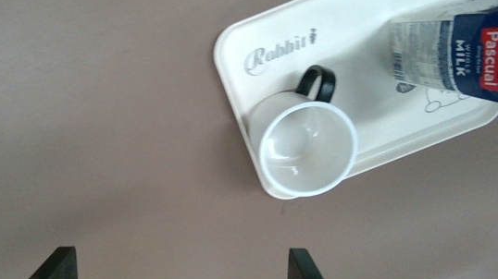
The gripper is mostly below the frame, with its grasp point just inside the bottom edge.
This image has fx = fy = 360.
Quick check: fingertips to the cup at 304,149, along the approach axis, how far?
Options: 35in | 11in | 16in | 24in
11in
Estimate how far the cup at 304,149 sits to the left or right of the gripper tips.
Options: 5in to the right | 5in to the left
5in to the right
